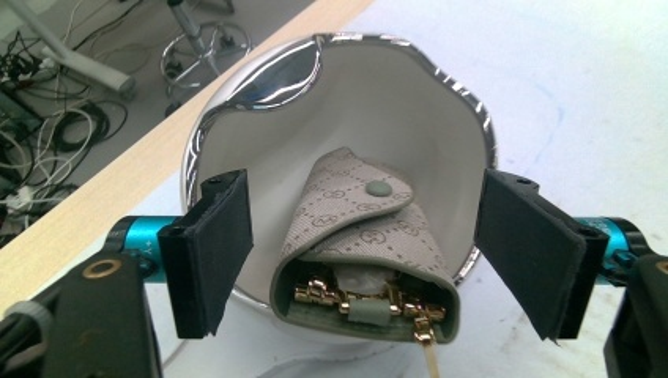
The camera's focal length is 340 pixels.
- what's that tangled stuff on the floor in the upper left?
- a bunch of cables
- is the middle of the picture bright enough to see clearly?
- yes, it's well lit
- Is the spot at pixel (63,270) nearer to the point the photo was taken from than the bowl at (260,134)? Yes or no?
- no
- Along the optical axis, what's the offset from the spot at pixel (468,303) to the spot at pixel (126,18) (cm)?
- Taking the spot at pixel (468,303) as the reference, the spot at pixel (126,18) is farther away by 126.0 cm.
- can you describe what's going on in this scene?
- a gripper with two black-padded fingers is over a white bowl with a shiny silver rim, and a patterned beige pouch with gold-coloured hardware is sitting in it. the bowl is on a white surface with a light wooden edge. behind it there's a grey floor with tangled cables and the base of some furniture.
